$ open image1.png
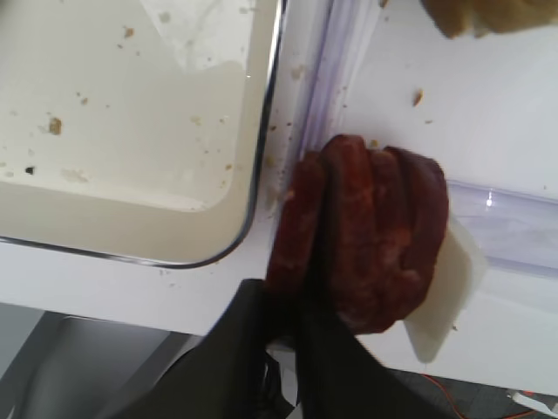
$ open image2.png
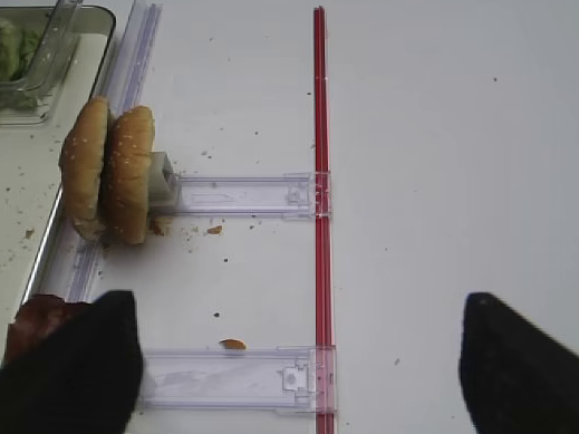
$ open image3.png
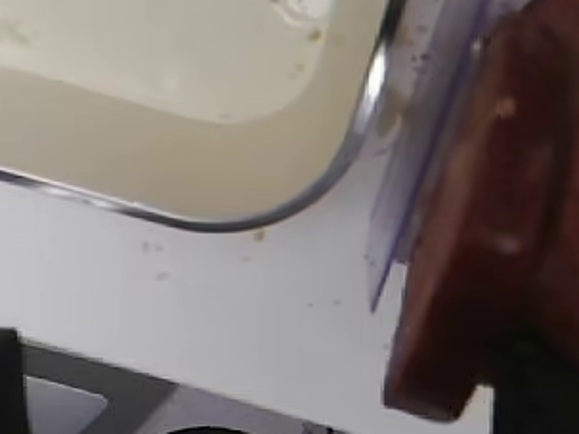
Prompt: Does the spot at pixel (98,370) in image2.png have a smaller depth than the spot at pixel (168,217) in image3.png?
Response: Yes.

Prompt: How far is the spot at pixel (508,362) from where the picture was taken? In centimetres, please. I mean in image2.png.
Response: 9.6 cm.

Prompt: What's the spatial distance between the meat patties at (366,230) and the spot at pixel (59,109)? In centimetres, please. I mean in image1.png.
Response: 12.1 cm.

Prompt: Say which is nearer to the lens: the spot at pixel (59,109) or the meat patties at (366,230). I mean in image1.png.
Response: The meat patties at (366,230).

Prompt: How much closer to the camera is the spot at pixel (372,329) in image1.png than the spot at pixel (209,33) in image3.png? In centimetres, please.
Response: 5.4 cm.

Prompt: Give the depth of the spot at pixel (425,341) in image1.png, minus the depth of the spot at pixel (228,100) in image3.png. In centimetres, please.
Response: -6.1 cm.

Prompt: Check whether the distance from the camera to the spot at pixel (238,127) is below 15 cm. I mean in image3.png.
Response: No.

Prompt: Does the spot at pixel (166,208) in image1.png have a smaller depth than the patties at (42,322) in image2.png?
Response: Yes.

